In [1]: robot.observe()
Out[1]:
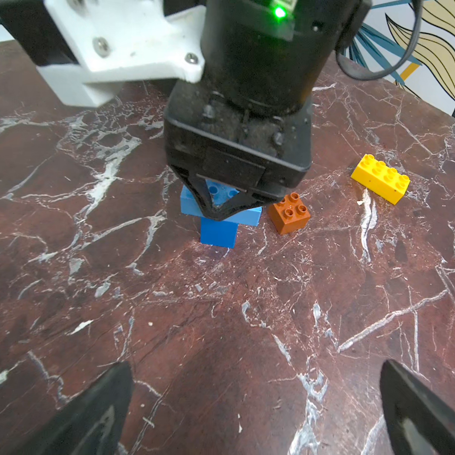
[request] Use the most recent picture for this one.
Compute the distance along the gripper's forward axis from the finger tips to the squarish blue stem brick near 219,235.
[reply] Something like 5 inches.
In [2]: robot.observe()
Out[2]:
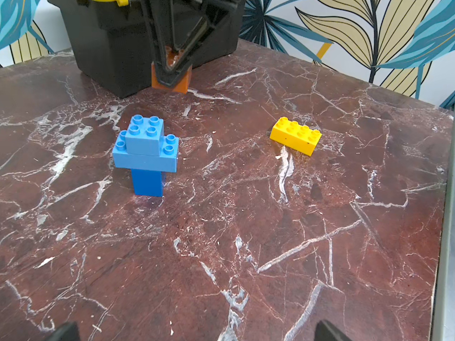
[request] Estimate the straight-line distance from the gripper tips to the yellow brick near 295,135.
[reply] The fingertips are 12 inches from the yellow brick near 295,135.
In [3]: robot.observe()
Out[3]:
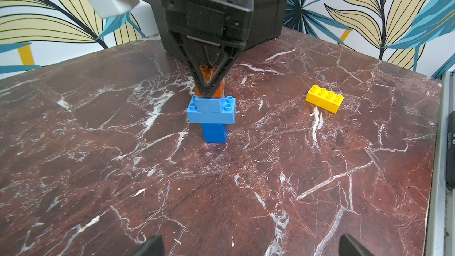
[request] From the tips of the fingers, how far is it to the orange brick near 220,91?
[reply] The orange brick near 220,91 is 7 inches away.
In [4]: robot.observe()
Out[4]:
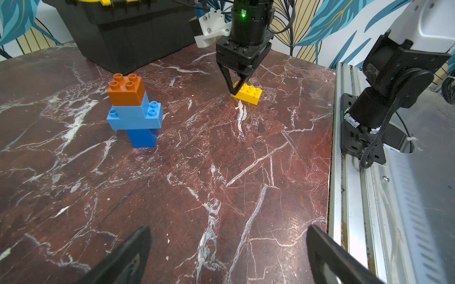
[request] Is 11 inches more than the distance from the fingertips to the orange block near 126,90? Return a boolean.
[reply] True
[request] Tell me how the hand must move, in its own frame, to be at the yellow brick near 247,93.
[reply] Roughly 2 inches to the right, 1 inch up and 11 inches forward.
